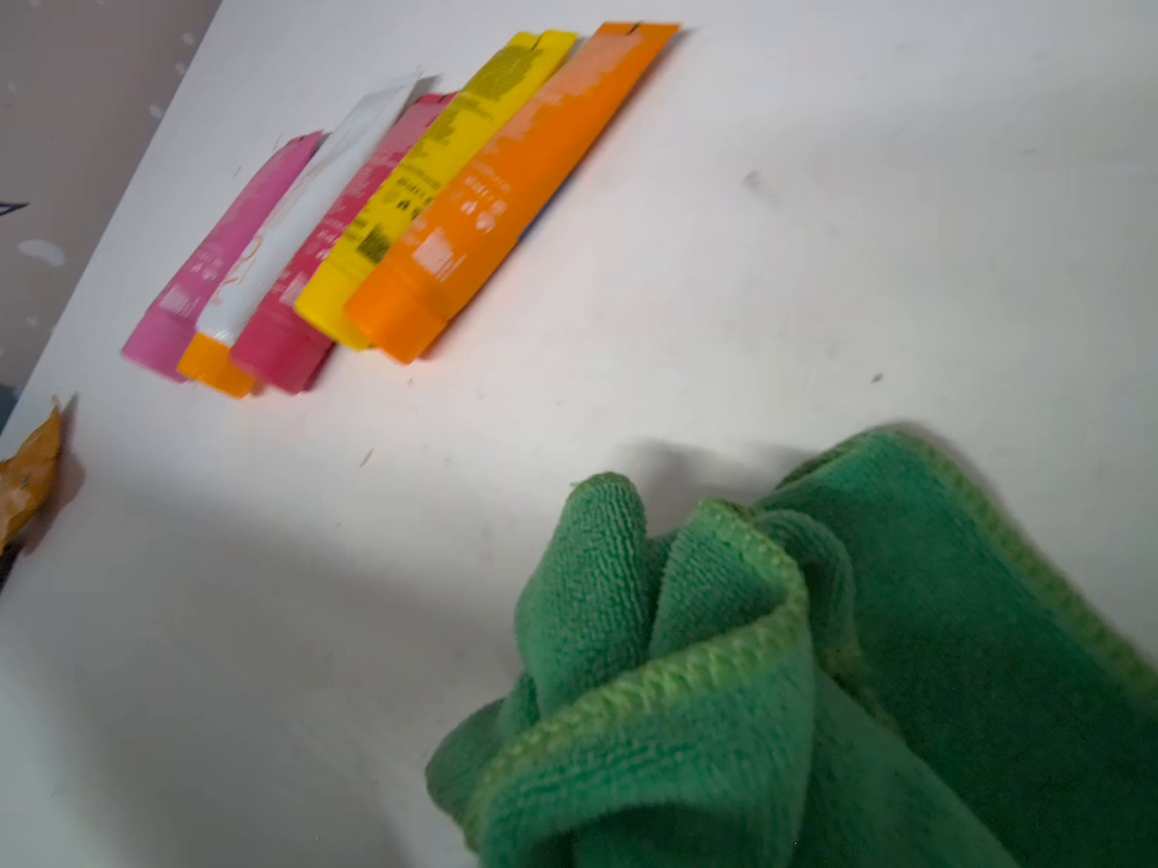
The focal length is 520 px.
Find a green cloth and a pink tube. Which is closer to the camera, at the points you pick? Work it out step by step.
Green cloth: pixel (1025, 783), depth: about 7.2 cm
Pink tube: pixel (158, 341), depth: about 23.5 cm
Compare the depths: 7.2 < 23.5
Closer: green cloth
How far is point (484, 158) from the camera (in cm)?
15.2
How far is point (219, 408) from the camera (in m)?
0.210
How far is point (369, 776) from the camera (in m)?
0.141
